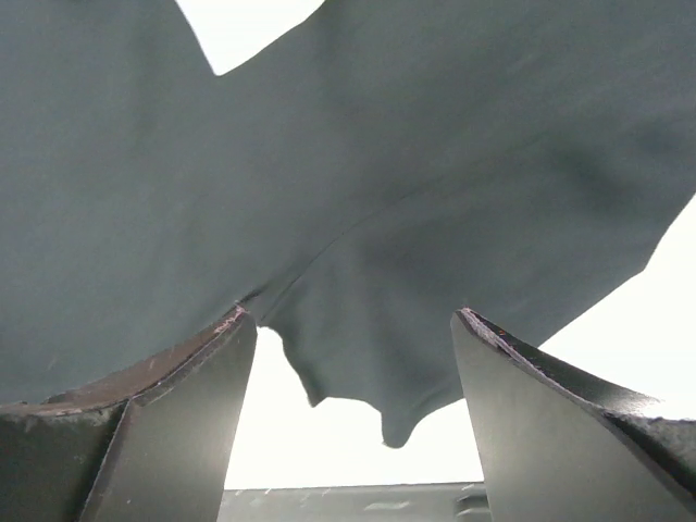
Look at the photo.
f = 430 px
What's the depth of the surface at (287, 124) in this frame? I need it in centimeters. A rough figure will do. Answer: 19 centimeters.
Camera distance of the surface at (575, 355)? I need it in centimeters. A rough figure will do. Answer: 21 centimeters.
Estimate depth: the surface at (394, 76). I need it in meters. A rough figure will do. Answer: 0.17 meters.
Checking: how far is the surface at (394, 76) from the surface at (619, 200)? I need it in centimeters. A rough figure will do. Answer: 10 centimeters.
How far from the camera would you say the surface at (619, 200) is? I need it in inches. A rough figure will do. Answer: 7 inches.
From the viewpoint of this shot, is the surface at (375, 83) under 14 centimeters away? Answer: No.
